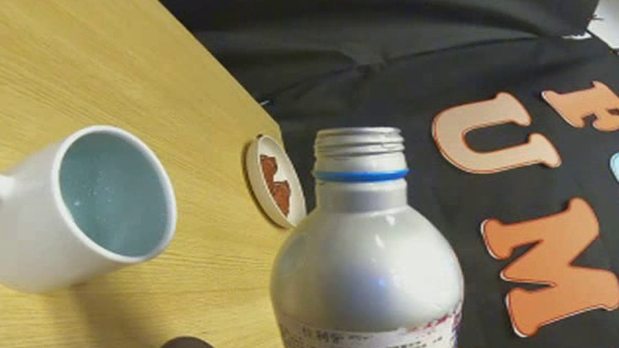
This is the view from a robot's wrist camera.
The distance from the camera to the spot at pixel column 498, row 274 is 64 cm.
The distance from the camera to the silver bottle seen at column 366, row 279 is 9 cm.
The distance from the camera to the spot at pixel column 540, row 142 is 72 cm.
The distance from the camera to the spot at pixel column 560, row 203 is 66 cm.
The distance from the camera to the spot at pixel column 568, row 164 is 68 cm.
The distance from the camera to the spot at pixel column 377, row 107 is 86 cm.
